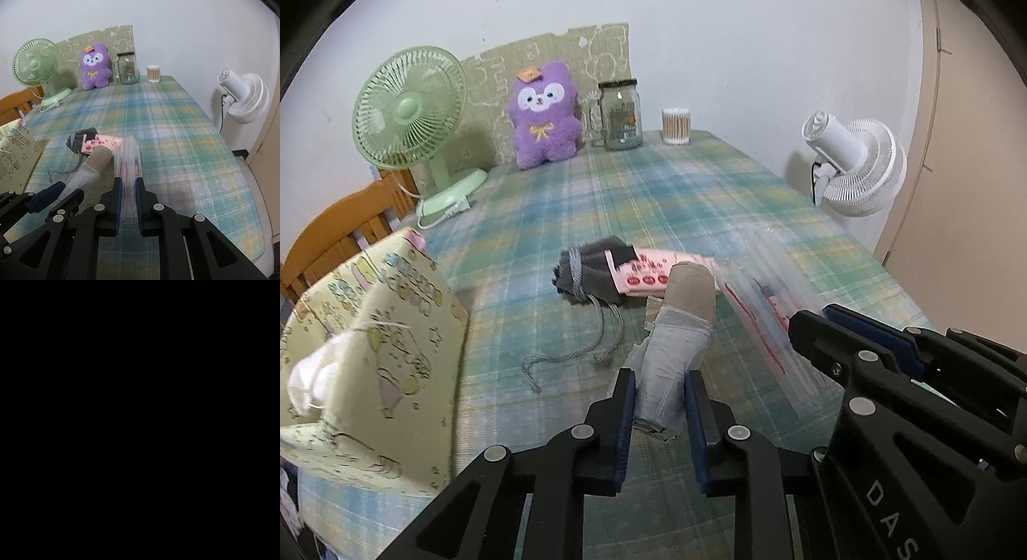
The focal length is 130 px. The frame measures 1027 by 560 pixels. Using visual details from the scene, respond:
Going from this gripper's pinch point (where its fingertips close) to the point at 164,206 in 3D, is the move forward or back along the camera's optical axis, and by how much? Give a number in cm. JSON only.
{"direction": "back", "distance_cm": 4.9}

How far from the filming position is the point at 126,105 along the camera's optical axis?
36.8 centimetres

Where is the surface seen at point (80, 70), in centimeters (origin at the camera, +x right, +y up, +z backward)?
(-29.1, 35.8, -56.4)

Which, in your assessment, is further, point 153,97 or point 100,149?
point 153,97

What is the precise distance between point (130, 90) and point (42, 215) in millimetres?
452

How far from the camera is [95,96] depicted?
0.450m

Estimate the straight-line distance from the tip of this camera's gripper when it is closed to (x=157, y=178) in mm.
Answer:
71

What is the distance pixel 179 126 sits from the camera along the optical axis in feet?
0.909

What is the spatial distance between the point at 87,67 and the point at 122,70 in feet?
0.515

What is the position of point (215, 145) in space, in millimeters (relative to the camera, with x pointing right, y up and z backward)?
(147, -9, -226)

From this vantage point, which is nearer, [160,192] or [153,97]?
[160,192]

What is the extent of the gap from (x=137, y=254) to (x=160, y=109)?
0.311 meters

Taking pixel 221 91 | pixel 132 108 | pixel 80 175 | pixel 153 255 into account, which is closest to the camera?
pixel 153 255

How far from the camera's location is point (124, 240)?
121 millimetres

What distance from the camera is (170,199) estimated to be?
0.160m

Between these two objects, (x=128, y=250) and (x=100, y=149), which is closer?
(x=128, y=250)

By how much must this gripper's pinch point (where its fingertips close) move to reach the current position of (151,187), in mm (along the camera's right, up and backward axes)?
(27, -20, -50)

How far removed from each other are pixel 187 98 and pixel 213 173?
0.273m

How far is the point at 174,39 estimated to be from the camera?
0.485m

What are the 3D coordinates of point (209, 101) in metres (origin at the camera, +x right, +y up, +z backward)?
(0.422, 0.234, -0.702)

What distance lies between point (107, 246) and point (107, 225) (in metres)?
0.093

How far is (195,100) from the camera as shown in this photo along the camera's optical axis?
2.292 feet

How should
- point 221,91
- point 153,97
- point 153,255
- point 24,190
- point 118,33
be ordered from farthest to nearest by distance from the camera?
point 221,91 > point 118,33 > point 153,97 > point 24,190 > point 153,255

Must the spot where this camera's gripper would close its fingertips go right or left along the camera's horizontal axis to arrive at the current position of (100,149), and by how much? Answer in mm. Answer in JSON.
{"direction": "left", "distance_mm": 43}

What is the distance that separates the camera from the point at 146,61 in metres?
0.562

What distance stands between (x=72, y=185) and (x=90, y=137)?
0.331ft

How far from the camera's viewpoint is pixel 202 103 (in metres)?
0.712
